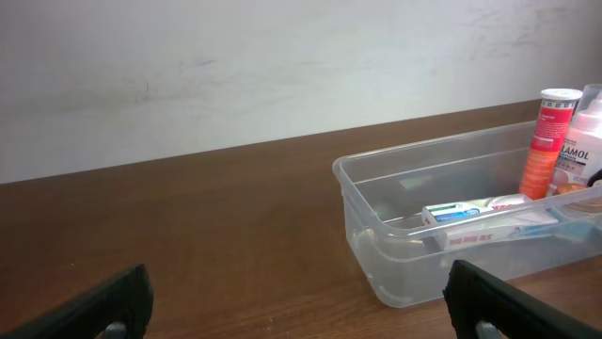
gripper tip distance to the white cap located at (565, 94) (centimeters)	37
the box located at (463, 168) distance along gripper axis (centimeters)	27
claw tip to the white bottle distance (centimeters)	40
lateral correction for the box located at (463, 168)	right
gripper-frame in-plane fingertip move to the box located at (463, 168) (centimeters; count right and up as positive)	[20, -9]
